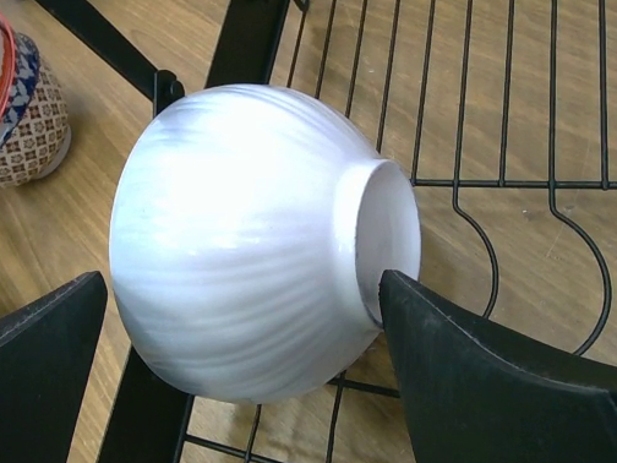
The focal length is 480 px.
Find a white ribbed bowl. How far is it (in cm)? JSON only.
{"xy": [244, 241], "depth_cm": 12.1}
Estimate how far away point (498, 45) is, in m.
0.242
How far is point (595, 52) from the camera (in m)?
0.221
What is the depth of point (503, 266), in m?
0.207
